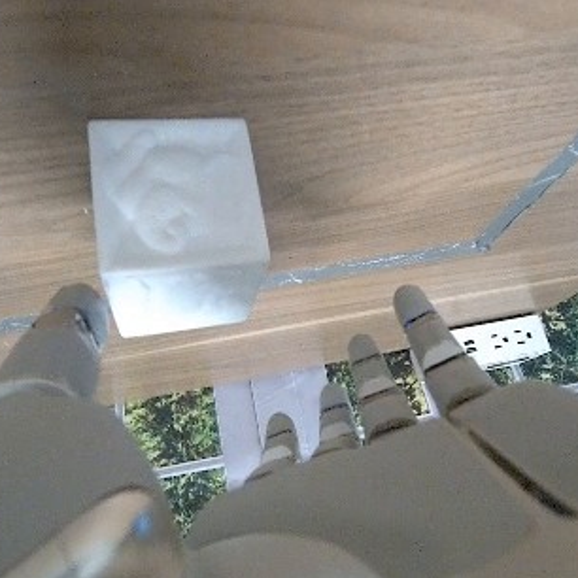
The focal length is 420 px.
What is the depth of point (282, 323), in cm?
36.5
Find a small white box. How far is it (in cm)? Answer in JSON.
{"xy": [180, 221], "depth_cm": 13.1}
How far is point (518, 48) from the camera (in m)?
0.147
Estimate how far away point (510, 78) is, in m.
0.160
